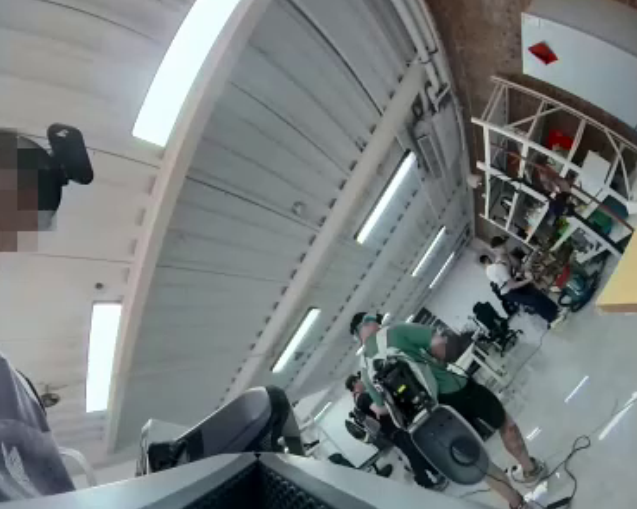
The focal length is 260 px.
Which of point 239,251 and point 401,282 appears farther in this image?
point 401,282

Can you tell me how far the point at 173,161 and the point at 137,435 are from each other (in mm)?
3393

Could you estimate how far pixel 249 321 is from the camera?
9.836 ft

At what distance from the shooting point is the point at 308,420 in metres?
3.893

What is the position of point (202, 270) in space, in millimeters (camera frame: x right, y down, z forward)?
(-1007, 109, 2160)

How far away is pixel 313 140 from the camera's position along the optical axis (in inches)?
94.73

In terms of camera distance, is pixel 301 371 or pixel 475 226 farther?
pixel 475 226

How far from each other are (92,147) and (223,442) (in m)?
1.751

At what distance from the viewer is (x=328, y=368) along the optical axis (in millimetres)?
4489

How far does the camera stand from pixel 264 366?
11.162ft

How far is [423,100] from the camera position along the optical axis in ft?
10.093

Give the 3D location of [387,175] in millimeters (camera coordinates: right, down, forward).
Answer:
(905, -1041, 3528)

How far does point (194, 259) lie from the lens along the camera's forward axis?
2.047 m

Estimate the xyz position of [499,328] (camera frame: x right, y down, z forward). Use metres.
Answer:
(3.588, 1.243, 4.681)

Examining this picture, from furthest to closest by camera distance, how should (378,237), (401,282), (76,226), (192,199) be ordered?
(401,282)
(378,237)
(192,199)
(76,226)

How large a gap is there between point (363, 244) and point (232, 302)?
7.108 ft

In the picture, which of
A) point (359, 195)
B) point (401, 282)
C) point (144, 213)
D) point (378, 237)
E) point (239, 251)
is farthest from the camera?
point (401, 282)

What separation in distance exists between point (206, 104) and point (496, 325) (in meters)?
5.711

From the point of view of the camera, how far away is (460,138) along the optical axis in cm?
391.9

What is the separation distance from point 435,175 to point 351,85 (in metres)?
2.276

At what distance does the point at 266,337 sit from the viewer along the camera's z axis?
323.0cm

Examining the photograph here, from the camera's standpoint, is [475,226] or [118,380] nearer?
[118,380]

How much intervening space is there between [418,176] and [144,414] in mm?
5054
